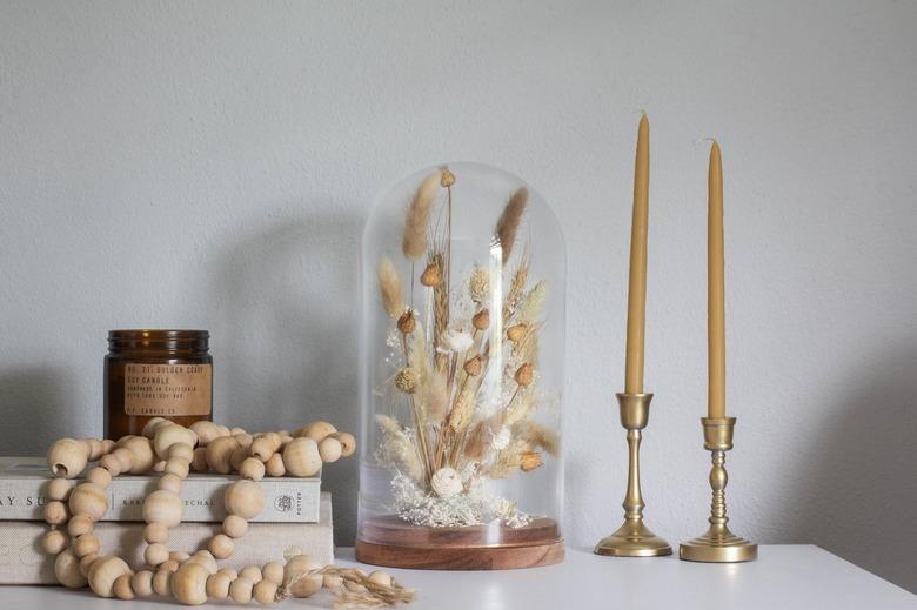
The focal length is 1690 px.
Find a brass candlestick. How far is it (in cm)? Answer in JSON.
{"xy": [634, 498], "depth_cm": 124.1}
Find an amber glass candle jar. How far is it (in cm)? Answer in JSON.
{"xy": [156, 379], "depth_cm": 118.0}
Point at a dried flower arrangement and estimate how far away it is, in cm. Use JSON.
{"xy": [460, 369], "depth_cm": 117.4}
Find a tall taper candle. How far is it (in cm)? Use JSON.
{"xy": [638, 263], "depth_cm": 122.5}
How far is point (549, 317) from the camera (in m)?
1.228
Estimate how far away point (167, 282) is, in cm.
131.2
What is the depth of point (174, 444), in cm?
110.6
